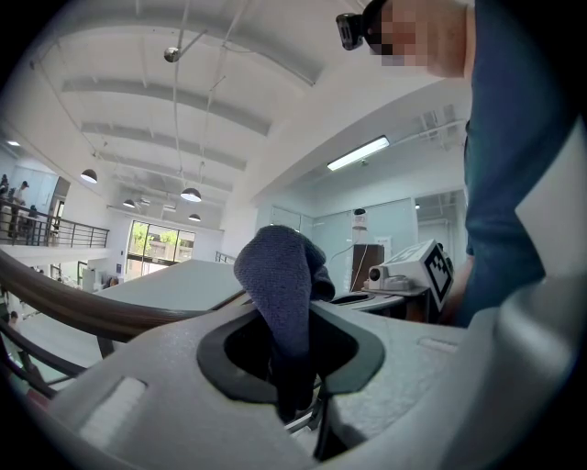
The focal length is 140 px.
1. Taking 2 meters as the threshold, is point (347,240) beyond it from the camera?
Yep.
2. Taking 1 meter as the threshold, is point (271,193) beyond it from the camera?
Yep.
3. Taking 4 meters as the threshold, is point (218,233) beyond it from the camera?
Yep.
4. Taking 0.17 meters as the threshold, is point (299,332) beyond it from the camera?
Nope.
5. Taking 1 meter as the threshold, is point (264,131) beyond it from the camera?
Yep.
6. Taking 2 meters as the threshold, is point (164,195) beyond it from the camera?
Yep.
